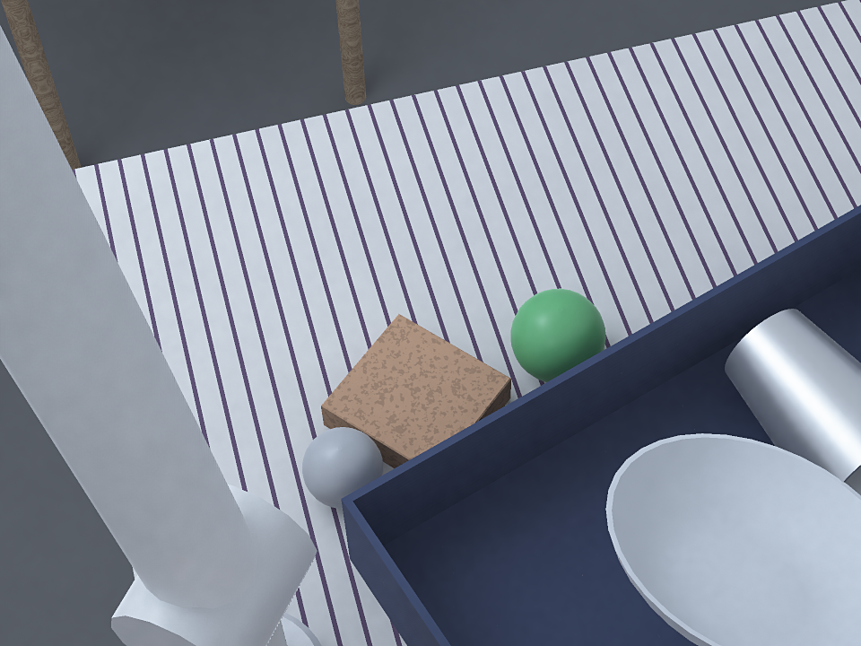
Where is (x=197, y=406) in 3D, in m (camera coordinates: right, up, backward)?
(-0.141, -0.051, -0.964)

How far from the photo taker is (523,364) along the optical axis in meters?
0.945

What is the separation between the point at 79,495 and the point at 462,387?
95.0 cm

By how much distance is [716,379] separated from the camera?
3.162ft

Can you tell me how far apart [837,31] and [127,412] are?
712 mm

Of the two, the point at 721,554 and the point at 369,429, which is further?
the point at 369,429

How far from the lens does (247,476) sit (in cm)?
93.7

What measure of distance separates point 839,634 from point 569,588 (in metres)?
0.157

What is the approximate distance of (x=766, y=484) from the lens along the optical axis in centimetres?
86.3

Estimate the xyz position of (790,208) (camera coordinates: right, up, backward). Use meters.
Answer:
(0.234, 0.074, -1.038)

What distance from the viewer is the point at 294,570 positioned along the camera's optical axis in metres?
0.727

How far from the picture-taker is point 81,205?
52.2 cm

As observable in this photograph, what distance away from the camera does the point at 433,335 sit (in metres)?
0.960

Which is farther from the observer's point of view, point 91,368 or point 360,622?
point 360,622

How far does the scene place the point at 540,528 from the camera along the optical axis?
2.991ft

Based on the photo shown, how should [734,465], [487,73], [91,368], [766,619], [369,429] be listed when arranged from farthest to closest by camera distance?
1. [487,73]
2. [369,429]
3. [734,465]
4. [766,619]
5. [91,368]

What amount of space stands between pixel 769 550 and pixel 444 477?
18.0 centimetres
